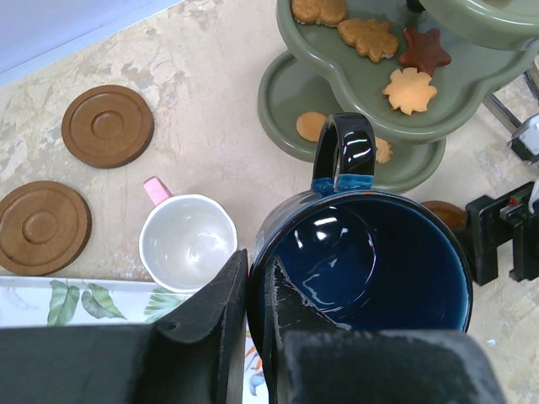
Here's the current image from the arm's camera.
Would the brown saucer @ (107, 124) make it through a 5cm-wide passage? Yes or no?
no
